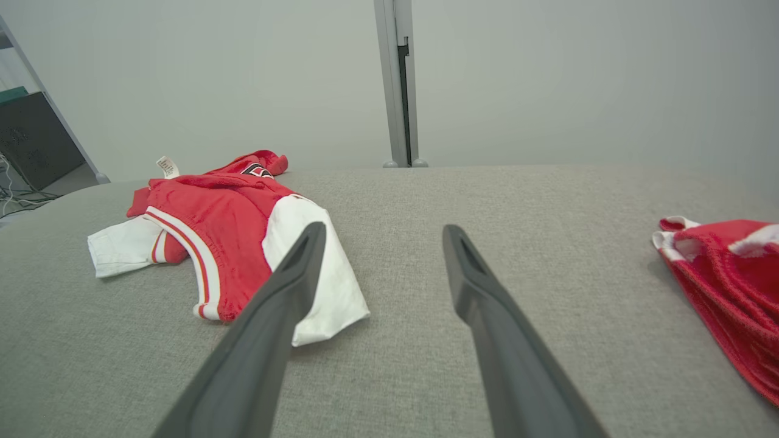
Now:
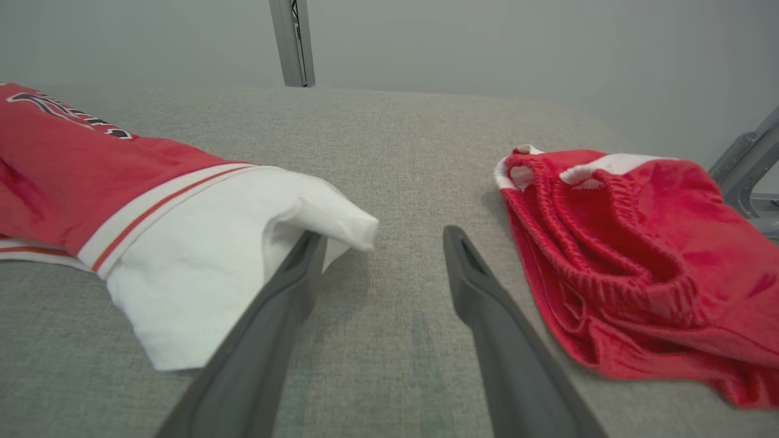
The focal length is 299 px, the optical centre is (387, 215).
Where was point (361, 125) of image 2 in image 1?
[507, 202]
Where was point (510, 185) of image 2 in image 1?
[680, 257]
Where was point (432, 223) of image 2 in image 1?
[611, 292]
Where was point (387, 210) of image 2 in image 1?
[566, 280]
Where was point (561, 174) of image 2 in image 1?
[729, 246]
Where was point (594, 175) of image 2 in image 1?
[764, 247]
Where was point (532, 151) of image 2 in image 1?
[687, 223]
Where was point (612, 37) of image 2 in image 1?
[714, 92]
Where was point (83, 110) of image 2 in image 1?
hidden
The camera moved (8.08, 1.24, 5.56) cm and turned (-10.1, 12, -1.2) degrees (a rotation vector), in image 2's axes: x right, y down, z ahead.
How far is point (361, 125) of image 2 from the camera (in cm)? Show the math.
In image 1: (507, 202)
Lens distortion: small
With the camera's turn undone = (507, 202) rotated by (10.1, -12, 1.2) degrees = (441, 152)
Parallax in x = 441 − 361 = 80 px
Pixels from centre = 441 − 387 = 54 px
Depth = (focal length × move right − pixels from centre × move ahead) ÷ parallax = (299 × 8.08 − 54 × 5.56) ÷ 80 = (2415.92 − 300.24) ÷ 80 = 2115.68 ÷ 80 = 26.4 cm
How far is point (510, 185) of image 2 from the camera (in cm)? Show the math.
In image 1: (680, 257)
Lens distortion: too large to triangulate
Depth ≈ 17.9 cm
